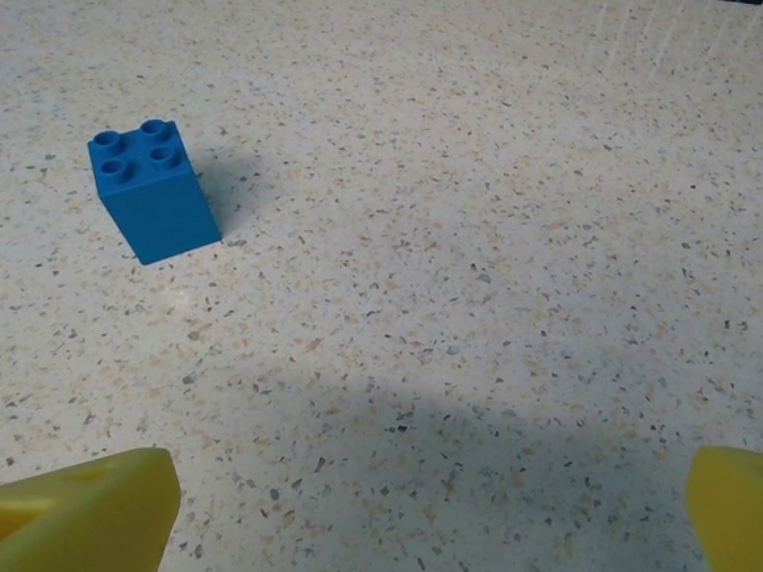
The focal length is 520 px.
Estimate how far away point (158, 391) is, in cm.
17.2
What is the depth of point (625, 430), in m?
0.170
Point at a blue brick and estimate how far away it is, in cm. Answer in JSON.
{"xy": [149, 190], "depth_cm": 17.8}
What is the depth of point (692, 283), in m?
0.208
